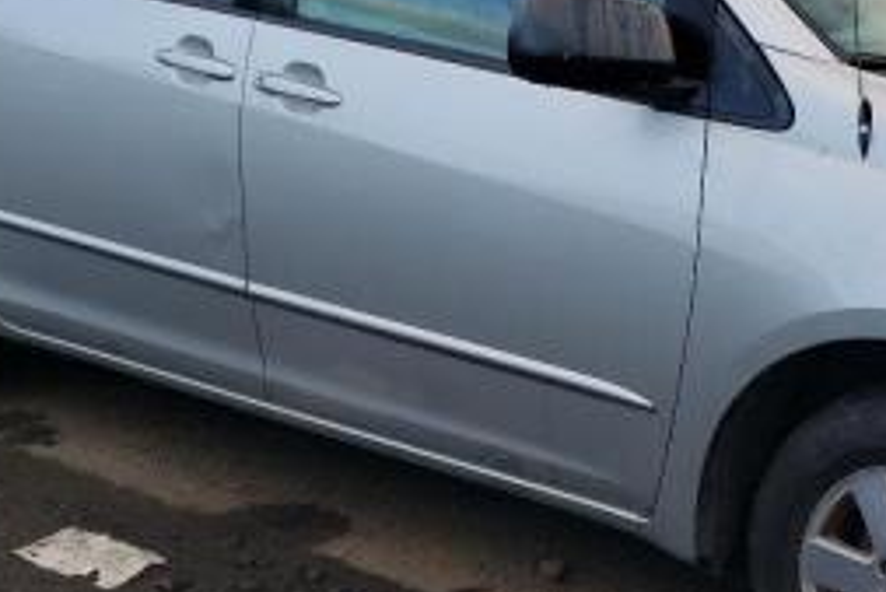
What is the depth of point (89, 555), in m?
4.188
